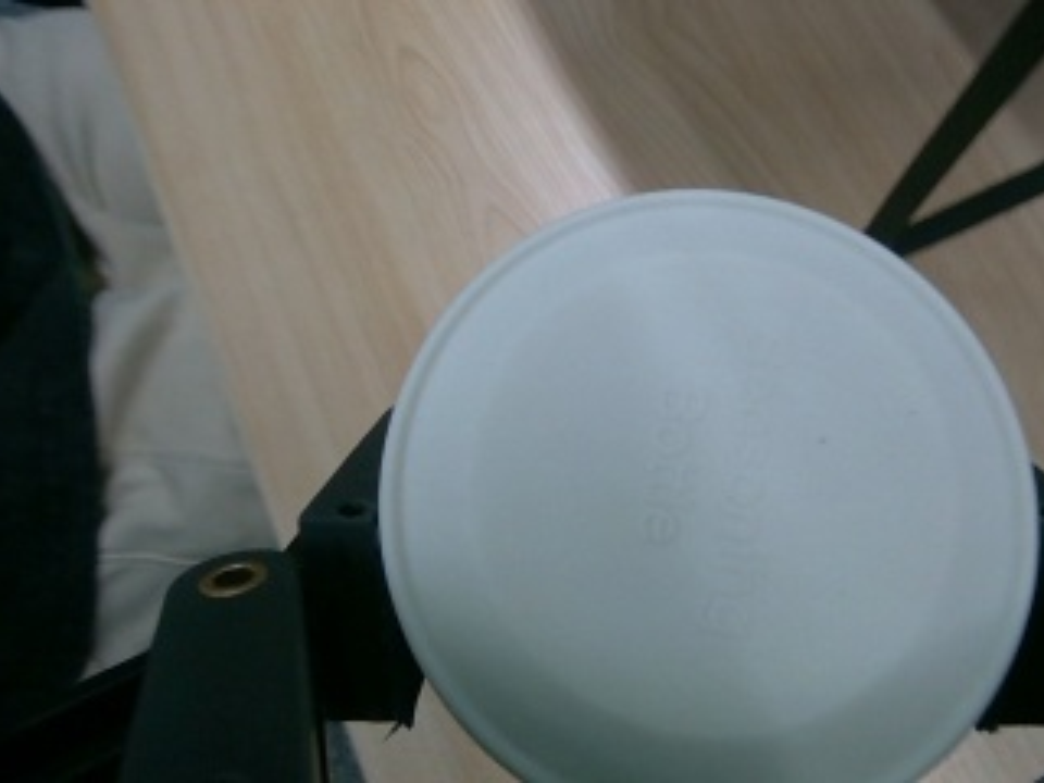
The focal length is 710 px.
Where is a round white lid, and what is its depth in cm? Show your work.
Pixel: (709, 491)
Opposite edges: (383, 486), (1032, 486)
Apparent span = 1032 - 383 = 649 px
Actual span ~ 6.9 cm
Depth = focal length * actual span / apparent span = 710 * 6.9 / 649 = 7.5 cm
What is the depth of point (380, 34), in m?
0.381
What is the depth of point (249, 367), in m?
0.325
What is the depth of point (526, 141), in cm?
36.0
